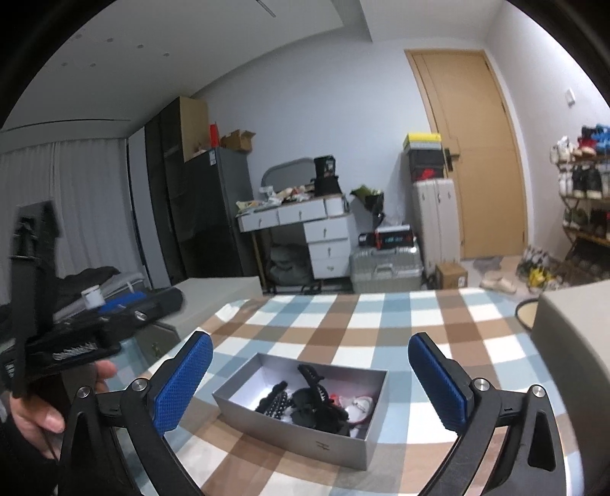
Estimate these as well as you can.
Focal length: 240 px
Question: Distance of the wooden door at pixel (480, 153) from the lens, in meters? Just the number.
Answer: 1.533

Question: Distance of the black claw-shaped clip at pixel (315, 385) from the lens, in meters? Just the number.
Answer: 0.232

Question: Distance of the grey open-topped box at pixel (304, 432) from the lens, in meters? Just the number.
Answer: 0.172

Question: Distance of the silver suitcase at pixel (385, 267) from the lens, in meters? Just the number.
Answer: 1.447

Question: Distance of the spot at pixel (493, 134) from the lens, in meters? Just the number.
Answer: 1.417

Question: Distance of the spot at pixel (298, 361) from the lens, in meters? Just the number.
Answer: 0.278

